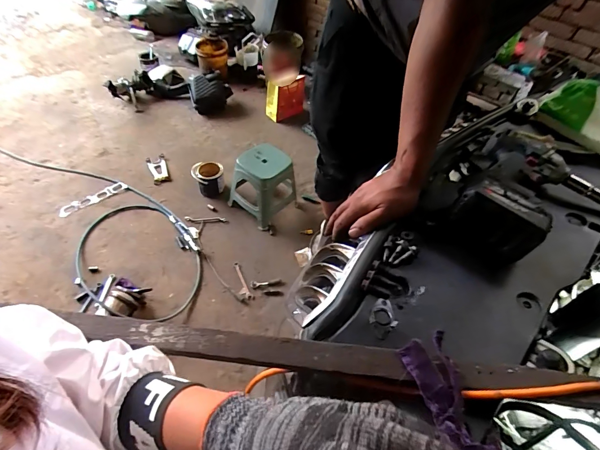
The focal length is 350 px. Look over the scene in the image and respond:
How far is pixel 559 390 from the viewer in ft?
1.255

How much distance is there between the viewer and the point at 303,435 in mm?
211

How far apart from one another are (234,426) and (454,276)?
36.9 cm

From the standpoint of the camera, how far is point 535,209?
1.606ft

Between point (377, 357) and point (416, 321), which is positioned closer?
point (377, 357)

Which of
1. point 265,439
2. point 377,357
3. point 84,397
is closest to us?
point 265,439

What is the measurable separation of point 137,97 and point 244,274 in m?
1.701

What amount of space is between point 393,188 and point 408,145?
66 mm

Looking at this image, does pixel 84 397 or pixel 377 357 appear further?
pixel 377 357

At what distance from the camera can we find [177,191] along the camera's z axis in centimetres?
197.3

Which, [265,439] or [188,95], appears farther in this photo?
[188,95]

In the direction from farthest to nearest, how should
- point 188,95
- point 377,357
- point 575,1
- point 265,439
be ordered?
point 188,95, point 575,1, point 377,357, point 265,439

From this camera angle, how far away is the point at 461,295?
479mm

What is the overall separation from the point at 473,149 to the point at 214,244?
1354 mm

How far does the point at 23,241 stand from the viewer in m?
1.671

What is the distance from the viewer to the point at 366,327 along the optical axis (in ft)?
1.457

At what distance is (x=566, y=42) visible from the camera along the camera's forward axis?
1944mm

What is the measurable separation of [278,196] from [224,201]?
0.313 meters

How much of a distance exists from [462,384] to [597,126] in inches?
23.82

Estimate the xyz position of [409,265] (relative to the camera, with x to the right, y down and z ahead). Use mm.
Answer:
(152, 57, 504)

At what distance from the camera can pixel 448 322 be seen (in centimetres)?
44.0

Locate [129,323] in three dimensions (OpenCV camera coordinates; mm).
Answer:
(-209, 120, 410)

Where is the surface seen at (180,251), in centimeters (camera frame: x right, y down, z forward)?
(-61.1, 13.3, 173.3)
